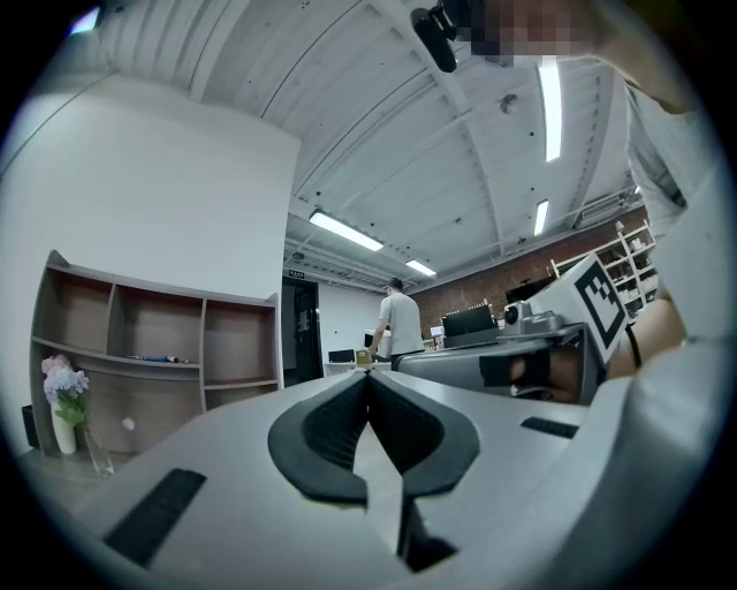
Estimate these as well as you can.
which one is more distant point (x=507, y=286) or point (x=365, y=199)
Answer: Point (x=507, y=286)
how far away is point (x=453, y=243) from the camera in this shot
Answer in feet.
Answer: 11 ft
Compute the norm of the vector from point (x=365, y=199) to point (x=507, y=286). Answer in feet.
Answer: 13 ft
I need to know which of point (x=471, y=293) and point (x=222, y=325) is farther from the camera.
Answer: Point (x=471, y=293)
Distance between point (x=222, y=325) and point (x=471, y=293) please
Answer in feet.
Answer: 16 ft
